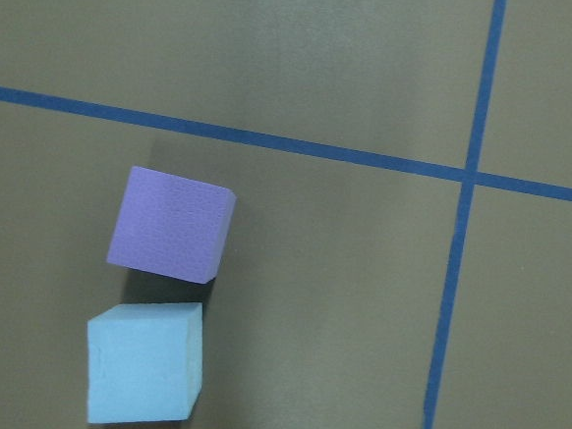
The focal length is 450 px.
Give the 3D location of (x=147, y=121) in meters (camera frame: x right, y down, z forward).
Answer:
(-0.102, -0.069, 0.337)

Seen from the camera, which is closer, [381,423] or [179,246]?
[179,246]

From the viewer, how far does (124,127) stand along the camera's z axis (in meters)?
0.336

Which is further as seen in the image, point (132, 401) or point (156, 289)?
point (156, 289)

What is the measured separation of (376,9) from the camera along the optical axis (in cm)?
34.6

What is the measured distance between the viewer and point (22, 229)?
331 mm

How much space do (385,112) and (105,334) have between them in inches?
9.74

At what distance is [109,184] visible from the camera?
334 mm

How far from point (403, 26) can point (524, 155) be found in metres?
0.137

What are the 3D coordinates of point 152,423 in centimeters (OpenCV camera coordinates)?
(-9.7, 15.3, 33.2)

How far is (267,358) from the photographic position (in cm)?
33.6

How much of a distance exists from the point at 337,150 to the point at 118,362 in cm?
20.7

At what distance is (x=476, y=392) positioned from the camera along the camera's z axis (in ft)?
1.121

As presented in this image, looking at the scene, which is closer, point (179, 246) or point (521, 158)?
point (179, 246)

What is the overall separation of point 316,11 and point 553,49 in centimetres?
18.9

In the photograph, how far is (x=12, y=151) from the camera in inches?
13.06

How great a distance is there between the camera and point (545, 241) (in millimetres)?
347

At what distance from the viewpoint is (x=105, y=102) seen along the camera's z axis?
336 millimetres

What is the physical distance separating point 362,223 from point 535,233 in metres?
0.136

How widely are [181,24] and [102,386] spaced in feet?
0.839

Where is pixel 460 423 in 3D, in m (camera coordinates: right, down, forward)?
(0.133, 0.159, 0.341)
